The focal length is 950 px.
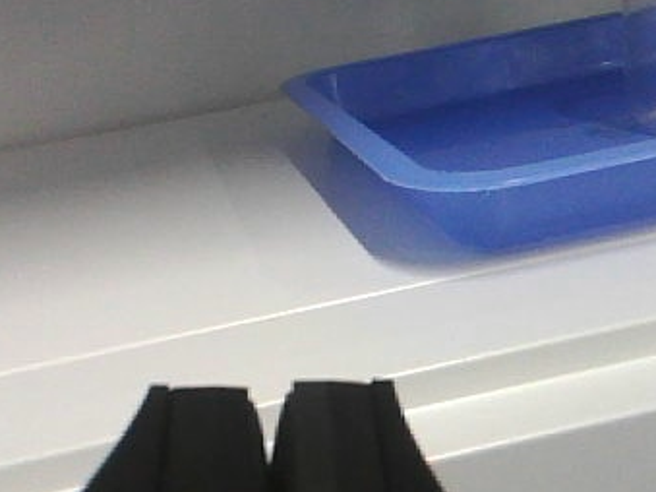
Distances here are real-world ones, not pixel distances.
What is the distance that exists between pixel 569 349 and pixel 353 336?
60 mm

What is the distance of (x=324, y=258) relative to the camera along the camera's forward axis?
0.337 meters

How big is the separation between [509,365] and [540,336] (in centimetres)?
1.7

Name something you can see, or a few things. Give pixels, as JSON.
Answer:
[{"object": "tray", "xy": [447, 163]}]

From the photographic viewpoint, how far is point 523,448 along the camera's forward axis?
0.748 feet

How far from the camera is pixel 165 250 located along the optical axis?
0.369 metres

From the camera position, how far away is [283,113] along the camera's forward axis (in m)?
0.577

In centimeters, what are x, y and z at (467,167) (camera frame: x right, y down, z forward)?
(6.0, -3.4, 41.3)

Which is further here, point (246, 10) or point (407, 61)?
point (246, 10)

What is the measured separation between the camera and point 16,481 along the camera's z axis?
0.753 feet

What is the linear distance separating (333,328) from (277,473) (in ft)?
0.619

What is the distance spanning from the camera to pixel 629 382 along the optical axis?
0.242 metres

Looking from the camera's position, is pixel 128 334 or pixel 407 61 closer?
pixel 128 334

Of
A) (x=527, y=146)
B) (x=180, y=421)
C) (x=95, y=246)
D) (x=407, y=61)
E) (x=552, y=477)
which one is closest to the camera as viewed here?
(x=180, y=421)

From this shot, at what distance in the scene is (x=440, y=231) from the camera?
1.129 ft

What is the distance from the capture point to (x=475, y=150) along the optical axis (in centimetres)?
43.8

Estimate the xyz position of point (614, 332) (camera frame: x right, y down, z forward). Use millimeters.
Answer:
(74, 22, 256)

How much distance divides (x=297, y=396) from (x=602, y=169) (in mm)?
209
